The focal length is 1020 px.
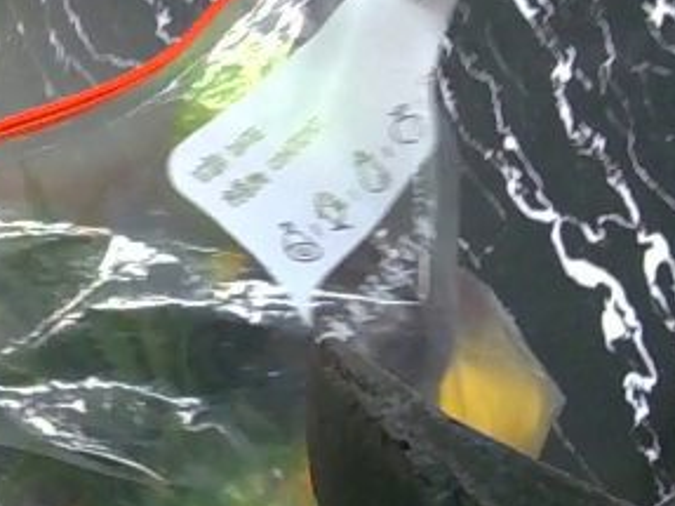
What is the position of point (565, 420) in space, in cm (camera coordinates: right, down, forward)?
(9.7, 7.3, 48.1)

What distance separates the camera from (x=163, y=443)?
24.5 cm

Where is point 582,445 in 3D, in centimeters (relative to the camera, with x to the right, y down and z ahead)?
(10.4, 8.5, 48.3)

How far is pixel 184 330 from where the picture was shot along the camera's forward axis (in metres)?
0.237

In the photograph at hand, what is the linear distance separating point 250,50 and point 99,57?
0.165 m

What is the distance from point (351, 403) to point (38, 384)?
0.430ft

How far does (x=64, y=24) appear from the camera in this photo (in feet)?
1.347

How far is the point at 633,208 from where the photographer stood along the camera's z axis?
0.535 metres

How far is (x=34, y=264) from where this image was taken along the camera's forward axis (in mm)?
230

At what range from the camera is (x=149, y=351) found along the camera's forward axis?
23.9 cm

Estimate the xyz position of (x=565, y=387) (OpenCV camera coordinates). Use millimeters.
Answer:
(98, 59, 486)

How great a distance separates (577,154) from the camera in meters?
0.527

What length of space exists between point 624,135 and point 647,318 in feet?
0.306

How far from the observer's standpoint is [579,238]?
1.686 feet

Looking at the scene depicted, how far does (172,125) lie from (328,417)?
0.452ft

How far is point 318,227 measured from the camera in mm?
253
